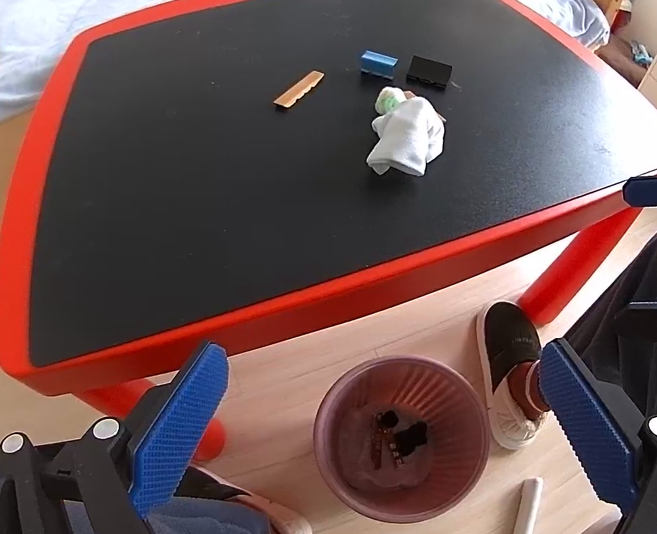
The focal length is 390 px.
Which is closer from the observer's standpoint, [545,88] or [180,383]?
[180,383]

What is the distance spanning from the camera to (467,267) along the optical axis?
9.77 inches

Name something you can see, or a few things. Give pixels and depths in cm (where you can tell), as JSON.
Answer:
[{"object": "crumpled white cloth", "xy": [408, 137], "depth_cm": 22.8}, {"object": "black block", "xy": [429, 72], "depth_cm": 32.0}, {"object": "tan strip", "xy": [298, 90], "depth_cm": 30.8}, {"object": "green-white wad", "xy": [388, 102]}, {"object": "pink see-through trash bin", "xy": [330, 418]}, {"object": "blue block", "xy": [379, 62], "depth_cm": 31.1}]

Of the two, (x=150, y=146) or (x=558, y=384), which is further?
(x=150, y=146)

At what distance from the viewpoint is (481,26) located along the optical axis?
1.345 ft

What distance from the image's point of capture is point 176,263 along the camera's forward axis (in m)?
0.224

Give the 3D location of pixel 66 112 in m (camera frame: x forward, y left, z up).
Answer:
(0.309, 0.275, 0.148)

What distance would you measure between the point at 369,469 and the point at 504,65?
591 millimetres

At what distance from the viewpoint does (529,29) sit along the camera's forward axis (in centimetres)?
42.6

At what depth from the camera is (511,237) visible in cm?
24.2

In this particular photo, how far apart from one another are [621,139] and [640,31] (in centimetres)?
205.0

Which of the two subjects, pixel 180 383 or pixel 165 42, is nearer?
pixel 180 383

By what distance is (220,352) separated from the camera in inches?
4.45

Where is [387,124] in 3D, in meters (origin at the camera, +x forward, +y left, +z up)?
(0.236, -0.037, 0.091)

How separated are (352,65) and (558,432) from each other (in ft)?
2.258

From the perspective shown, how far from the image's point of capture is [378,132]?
264mm

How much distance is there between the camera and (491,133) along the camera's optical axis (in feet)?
0.956

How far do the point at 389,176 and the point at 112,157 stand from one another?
22.1cm
